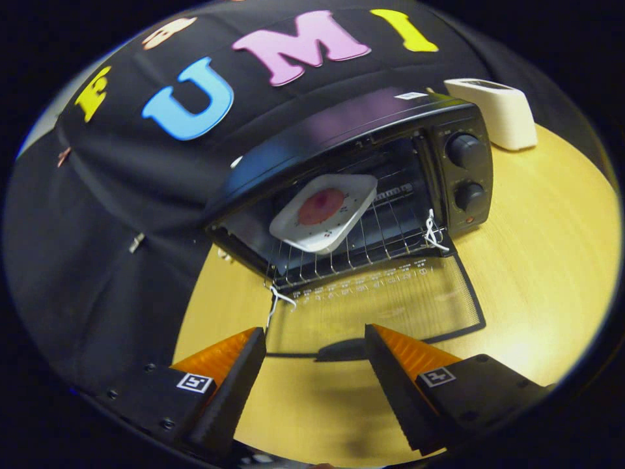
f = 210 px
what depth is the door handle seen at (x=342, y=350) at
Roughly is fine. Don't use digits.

Twenty-two centimetres

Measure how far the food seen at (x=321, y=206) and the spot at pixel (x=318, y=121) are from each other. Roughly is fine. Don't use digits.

Fourteen centimetres

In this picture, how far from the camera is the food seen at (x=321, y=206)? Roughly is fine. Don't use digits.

Thirty-one centimetres

